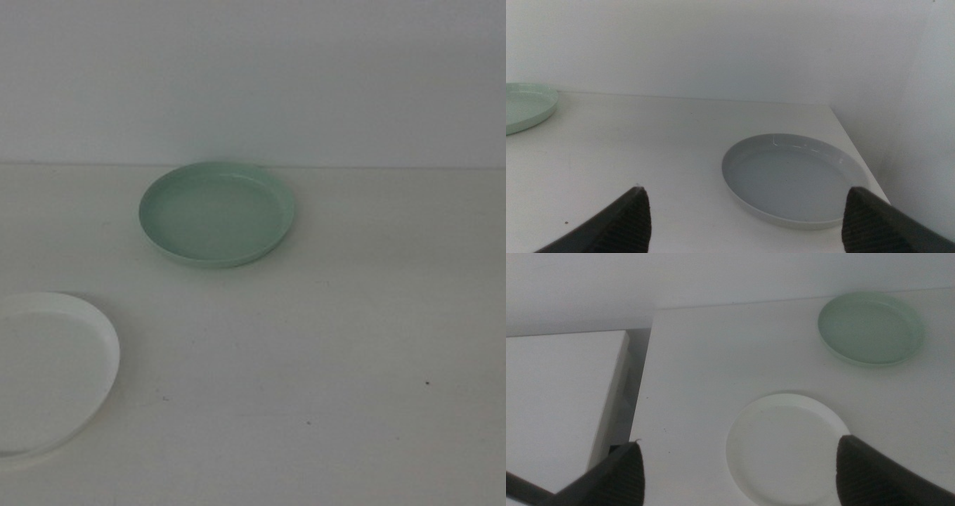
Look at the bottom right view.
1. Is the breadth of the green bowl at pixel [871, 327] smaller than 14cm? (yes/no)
no
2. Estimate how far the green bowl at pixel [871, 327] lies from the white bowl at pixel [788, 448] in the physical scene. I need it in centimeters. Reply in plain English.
The Euclidean distance from the white bowl at pixel [788, 448] to the green bowl at pixel [871, 327] measures 29.8cm.
